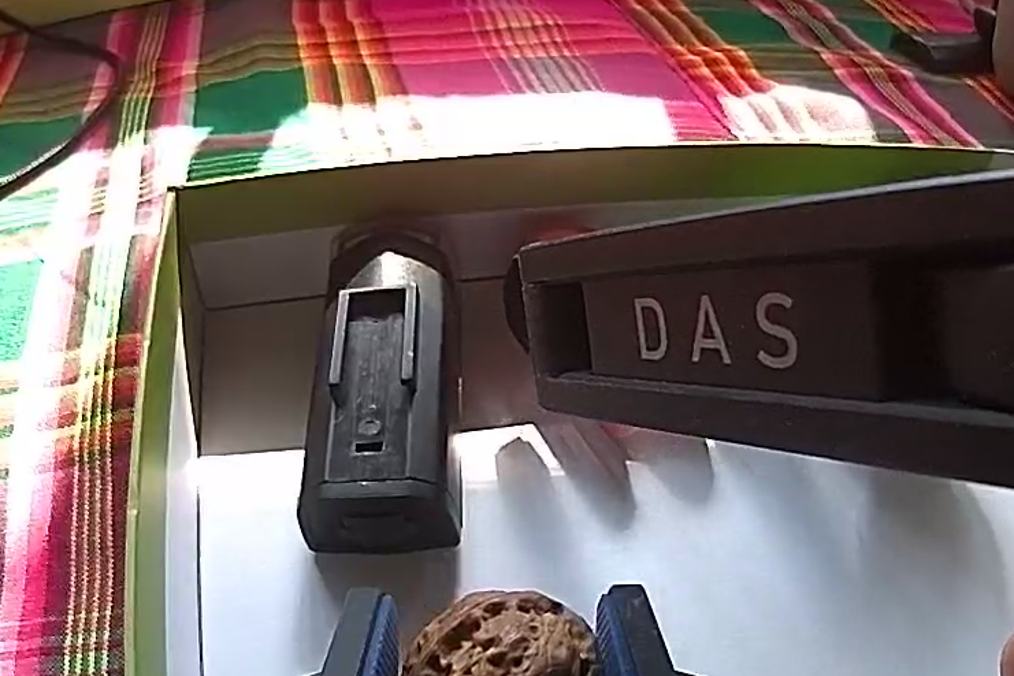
width (the black battery-like block located at (382, 483)) = 2.6 centimetres
